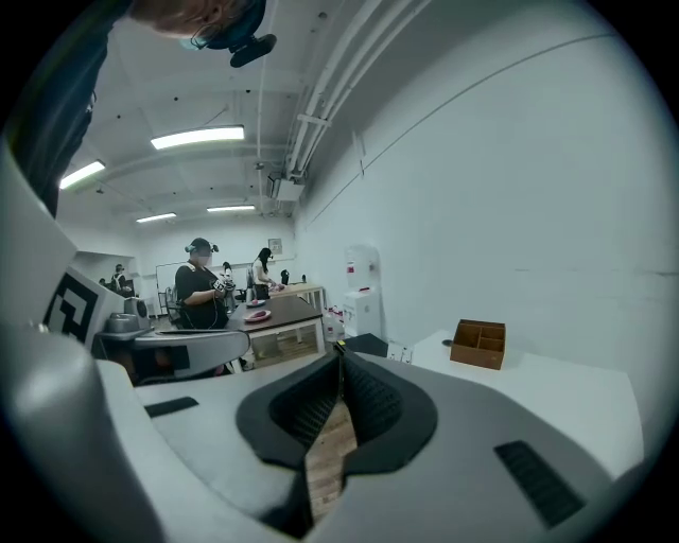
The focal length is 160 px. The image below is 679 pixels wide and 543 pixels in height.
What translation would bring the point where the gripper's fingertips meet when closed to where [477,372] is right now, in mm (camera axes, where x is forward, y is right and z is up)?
(291, 476, -290)

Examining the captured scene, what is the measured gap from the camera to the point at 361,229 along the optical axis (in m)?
1.75

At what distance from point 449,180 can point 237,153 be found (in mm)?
3386

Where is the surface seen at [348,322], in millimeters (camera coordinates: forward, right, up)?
(1618, 74, -518)

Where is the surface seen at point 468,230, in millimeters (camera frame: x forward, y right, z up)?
(756, 720, 241)

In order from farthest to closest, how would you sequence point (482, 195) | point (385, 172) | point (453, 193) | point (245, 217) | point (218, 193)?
1. point (245, 217)
2. point (218, 193)
3. point (385, 172)
4. point (453, 193)
5. point (482, 195)

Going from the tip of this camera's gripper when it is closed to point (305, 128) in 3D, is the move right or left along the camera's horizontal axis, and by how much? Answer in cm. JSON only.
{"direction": "left", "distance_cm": 41.2}

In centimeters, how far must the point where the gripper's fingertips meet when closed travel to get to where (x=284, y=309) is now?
159.4

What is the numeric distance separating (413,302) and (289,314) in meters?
1.06

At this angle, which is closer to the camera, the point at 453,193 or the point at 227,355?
the point at 227,355

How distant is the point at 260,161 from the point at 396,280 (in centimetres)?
271.7

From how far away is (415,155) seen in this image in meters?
0.96

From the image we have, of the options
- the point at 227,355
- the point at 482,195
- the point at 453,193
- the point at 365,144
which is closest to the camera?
the point at 227,355

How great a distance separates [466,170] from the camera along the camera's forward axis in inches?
26.89

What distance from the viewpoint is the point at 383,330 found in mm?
1573

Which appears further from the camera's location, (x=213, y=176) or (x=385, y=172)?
(x=213, y=176)

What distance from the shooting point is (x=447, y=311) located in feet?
3.06

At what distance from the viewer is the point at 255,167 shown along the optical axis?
2.10 metres

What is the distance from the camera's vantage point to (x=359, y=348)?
1201mm

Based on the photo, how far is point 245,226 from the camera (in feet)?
15.24

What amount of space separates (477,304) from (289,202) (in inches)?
195.56

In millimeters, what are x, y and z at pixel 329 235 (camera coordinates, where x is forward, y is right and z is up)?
(2583, -195, 607)

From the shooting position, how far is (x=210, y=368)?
9.3cm

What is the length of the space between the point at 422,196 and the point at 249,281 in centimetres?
313.9

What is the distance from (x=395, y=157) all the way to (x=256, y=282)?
2886 millimetres

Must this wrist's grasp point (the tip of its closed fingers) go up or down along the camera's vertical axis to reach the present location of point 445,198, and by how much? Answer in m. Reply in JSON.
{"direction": "up", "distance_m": 0.516}

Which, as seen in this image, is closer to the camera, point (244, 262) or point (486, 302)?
point (486, 302)
